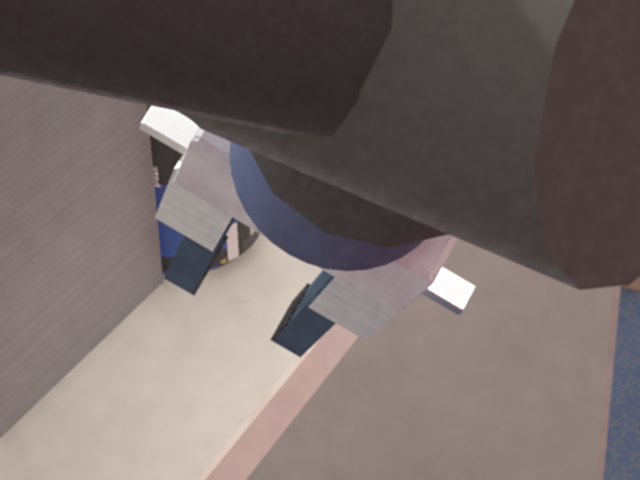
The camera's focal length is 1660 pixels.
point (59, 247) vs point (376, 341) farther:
point (376, 341)
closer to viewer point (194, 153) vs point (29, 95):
point (194, 153)
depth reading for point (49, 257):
0.682m
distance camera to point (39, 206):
0.667m
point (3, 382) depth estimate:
0.673m
